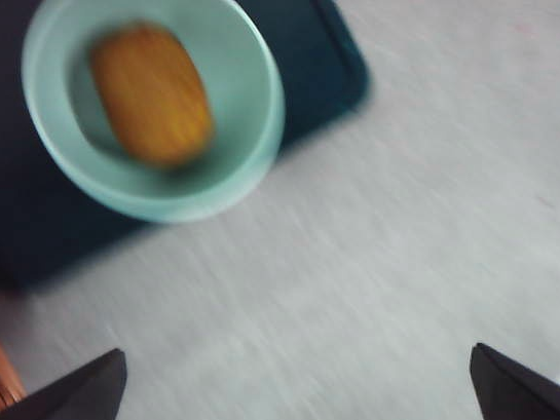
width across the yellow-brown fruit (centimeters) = 5.5
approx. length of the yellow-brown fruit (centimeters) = 7.9
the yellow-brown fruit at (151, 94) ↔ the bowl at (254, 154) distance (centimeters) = 6.2
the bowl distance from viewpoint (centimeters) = 26.1
